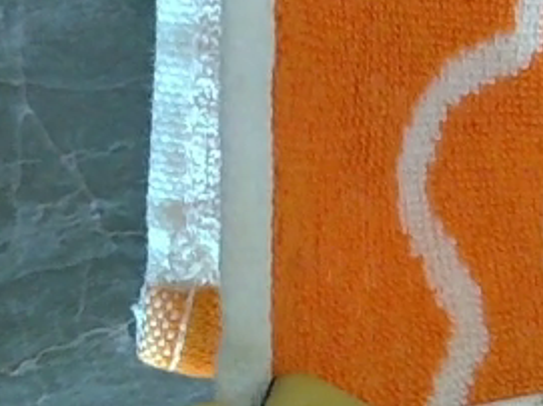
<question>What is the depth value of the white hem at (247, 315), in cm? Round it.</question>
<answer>10 centimeters</answer>
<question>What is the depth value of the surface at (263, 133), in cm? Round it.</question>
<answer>11 centimeters</answer>
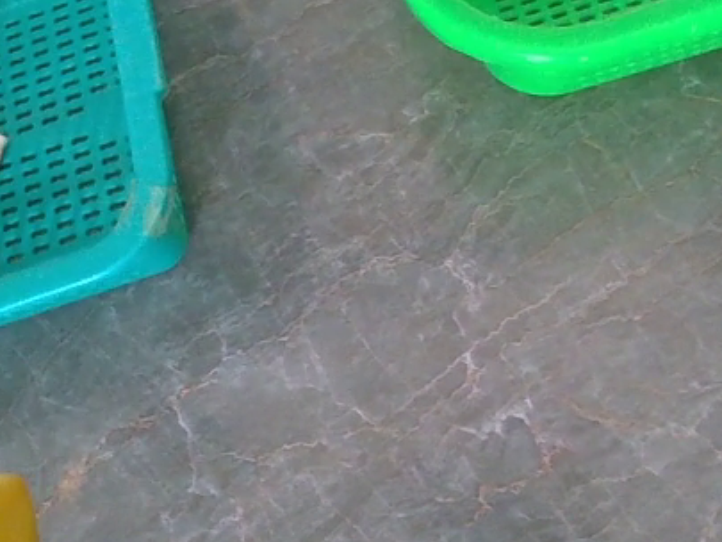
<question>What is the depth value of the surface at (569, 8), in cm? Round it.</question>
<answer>34 centimeters</answer>
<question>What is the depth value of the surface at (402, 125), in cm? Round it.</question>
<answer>35 centimeters</answer>
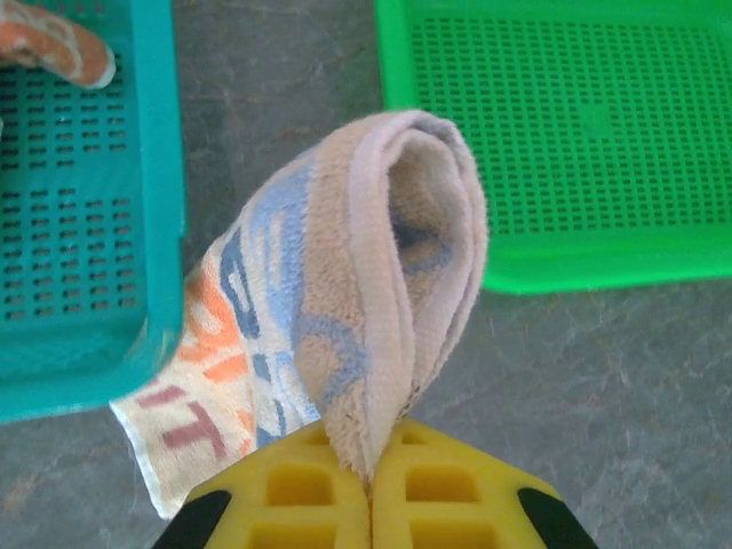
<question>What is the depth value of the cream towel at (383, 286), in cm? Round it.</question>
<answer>7 centimeters</answer>
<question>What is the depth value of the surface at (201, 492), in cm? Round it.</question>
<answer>6 centimeters</answer>
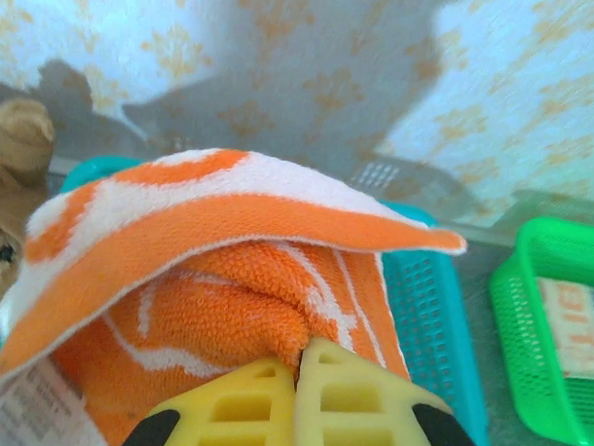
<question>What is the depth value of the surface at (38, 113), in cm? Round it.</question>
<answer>30 centimeters</answer>
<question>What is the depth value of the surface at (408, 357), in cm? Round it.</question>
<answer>38 centimeters</answer>
